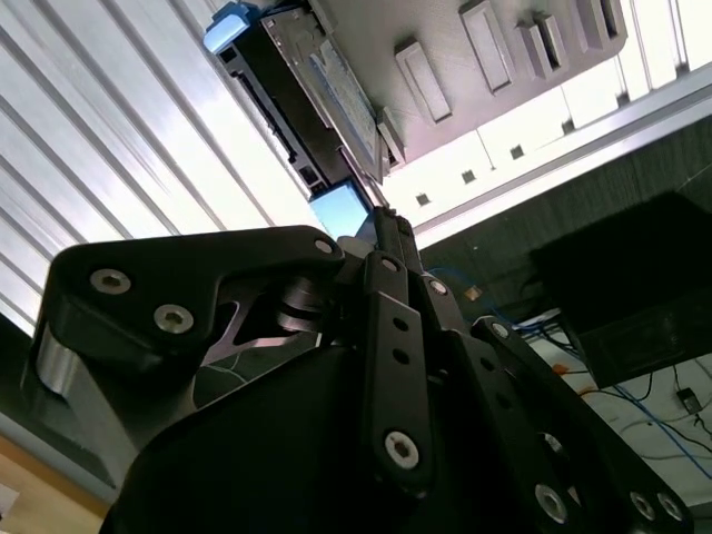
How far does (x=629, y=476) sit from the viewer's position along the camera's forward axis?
3.18 inches

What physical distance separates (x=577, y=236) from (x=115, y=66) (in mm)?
1269

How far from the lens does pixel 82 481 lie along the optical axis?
0.650 metres

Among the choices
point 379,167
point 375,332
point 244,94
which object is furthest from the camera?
point 244,94

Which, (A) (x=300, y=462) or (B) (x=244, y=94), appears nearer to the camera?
(A) (x=300, y=462)

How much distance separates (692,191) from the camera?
3.882 feet

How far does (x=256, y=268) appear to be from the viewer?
96mm

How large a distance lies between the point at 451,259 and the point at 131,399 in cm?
131.1

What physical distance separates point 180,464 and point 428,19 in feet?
0.987

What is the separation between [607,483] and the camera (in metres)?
0.078

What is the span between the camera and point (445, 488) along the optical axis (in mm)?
69

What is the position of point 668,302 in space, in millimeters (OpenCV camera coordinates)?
(687, 82, 956)

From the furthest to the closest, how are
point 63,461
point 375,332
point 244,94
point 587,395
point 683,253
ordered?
point 587,395
point 683,253
point 63,461
point 244,94
point 375,332

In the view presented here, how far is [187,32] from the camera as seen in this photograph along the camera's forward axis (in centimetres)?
29.9

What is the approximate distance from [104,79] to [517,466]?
0.363 metres

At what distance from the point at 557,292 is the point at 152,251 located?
1.246 metres

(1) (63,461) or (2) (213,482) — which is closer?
(2) (213,482)

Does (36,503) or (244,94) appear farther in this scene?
(36,503)

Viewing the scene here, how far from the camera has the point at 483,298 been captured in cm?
140.9

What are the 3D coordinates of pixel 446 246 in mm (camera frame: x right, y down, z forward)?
(273, -54, 1314)

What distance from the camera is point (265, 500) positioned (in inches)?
2.26

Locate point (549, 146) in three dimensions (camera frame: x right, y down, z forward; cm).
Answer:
(14.7, -9.0, 33.1)

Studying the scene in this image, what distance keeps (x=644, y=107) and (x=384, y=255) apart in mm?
297
